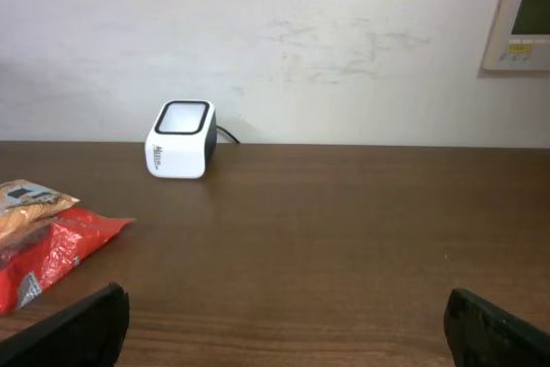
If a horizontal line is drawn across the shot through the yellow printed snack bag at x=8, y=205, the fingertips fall below it.
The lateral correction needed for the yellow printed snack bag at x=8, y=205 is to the left.
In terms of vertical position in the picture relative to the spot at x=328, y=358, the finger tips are further up.
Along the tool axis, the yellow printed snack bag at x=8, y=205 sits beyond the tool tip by 9.7 in.
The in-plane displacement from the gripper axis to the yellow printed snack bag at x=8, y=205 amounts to 12.2 in left and 4.1 in down.
